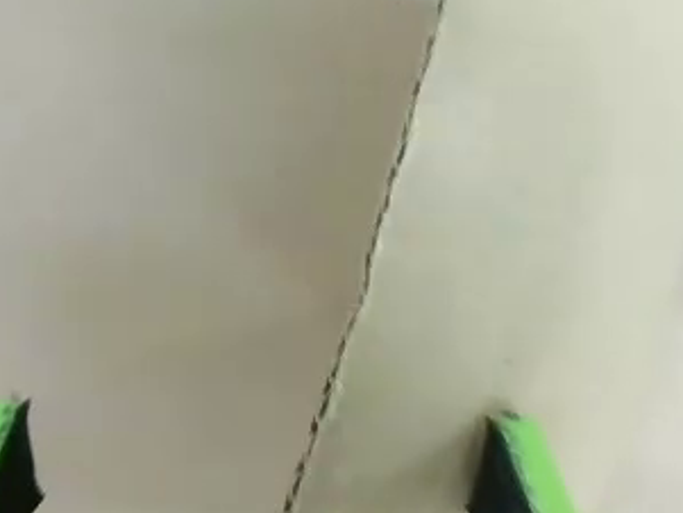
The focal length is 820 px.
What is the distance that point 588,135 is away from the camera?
6.26 inches

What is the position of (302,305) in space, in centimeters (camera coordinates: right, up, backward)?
(-1.4, -1.8, -30.3)

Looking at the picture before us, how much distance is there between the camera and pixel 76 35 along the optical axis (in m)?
0.286

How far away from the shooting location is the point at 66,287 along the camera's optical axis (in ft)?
0.963

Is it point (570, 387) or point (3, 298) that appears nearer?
point (570, 387)

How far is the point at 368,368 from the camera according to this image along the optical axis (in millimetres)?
133

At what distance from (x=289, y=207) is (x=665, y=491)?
0.199 m

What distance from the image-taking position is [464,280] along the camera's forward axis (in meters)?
0.142

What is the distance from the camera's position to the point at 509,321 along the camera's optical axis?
15.2cm

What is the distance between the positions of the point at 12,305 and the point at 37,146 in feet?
0.200

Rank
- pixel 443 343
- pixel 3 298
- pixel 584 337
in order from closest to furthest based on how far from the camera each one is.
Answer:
pixel 443 343
pixel 584 337
pixel 3 298

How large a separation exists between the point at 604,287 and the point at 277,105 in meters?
0.158

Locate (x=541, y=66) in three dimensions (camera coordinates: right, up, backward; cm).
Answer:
(3.8, 3.4, -14.7)

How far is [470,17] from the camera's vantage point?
5.31 inches

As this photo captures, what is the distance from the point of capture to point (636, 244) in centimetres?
18.2

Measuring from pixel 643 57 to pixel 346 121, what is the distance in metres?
0.144

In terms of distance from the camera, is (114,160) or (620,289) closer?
(620,289)

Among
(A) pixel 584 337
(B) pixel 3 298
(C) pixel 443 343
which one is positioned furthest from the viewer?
(B) pixel 3 298

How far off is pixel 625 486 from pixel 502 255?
0.722 ft

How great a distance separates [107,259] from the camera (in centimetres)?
29.4

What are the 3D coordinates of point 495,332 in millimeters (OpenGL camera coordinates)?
(29, -14, -150)

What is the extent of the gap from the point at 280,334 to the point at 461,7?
0.189m

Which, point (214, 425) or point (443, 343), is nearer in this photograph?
point (443, 343)
